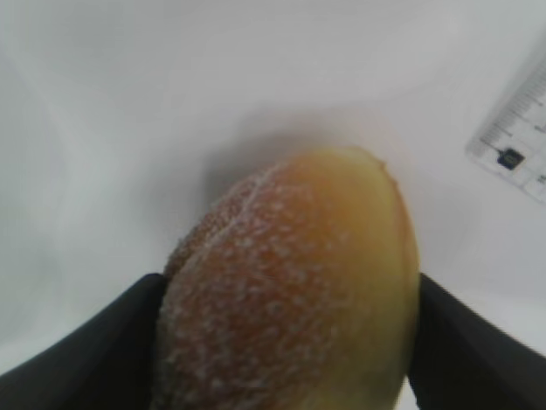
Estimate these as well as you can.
(1) what is distance of the surface at (378, 90) to the camera
[A] 2 inches [B] 5 inches
Solution: [B] 5 inches
(2) How much extra depth does the surface at (290, 152) have over the surface at (89, 392)?
[A] 2 inches [B] 10 inches [C] 5 inches [D] 1 inch
Solution: [A] 2 inches
(3) Tell me the distance from the viewpoint to the surface at (421, 16).
[A] 6 inches [B] 3 inches [C] 10 inches [D] 4 inches
Solution: [D] 4 inches
(4) how far is the surface at (89, 392) from the surface at (421, 16) in real life
[A] 4 inches [B] 3 inches
Solution: [A] 4 inches
(5) How far from the camera would you say the surface at (120, 95) is?
[A] 2 inches [B] 1 inch [C] 3 inches [D] 5 inches
Solution: [D] 5 inches
(6) Tell me how far into the scene the surface at (374, 249) sits, measured from the camera.
[A] 4 inches [B] 7 inches
Solution: [A] 4 inches
